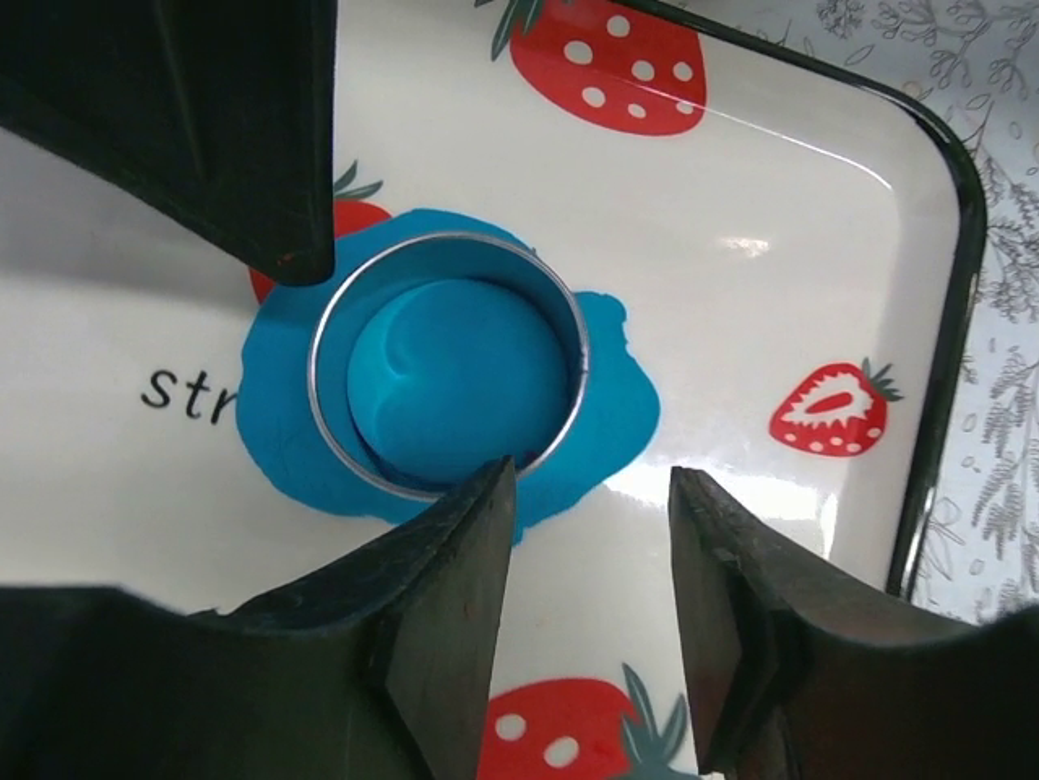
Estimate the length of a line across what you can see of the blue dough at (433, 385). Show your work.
Physical size ≈ 6.5 cm
Endpoints: (351, 408), (561, 350)
Apparent size = √((561 − 351)² + (408 − 350)²) = 218 px
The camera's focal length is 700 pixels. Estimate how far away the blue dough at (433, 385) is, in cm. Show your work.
Distance from the camera = focal length × physical size ÷ apparent size = 700 × 6.5 ÷ 218 = 20.9 cm
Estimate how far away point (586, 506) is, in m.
0.212
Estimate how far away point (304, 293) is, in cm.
20.9
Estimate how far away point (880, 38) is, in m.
0.252
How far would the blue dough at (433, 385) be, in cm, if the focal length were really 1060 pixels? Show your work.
Distance from the camera = focal length × physical size ÷ apparent size = 1060 × 6.5 ÷ 218 = 31.6 cm
